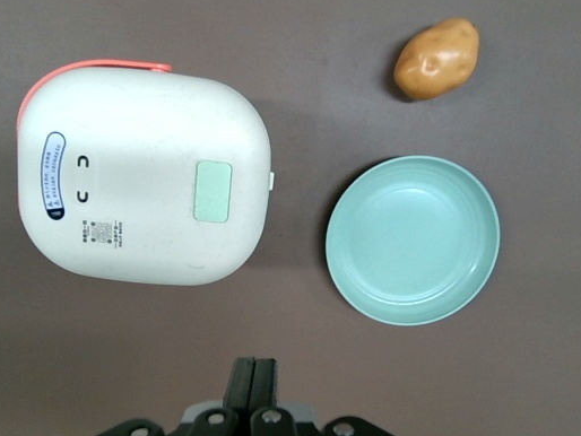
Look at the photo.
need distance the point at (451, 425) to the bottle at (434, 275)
No bottle in view, so I can't say.

Does this frame include the orange-brown potato? Yes or no?
yes

The mint-green plate vs the point at (52, 95): is the first one farther from the camera? Yes or no?
yes

Please report the distance between the lens and the cream-white rice cooker at (142, 179).
In this image, the depth of the cream-white rice cooker at (142, 179) is roughly 0.312 metres.

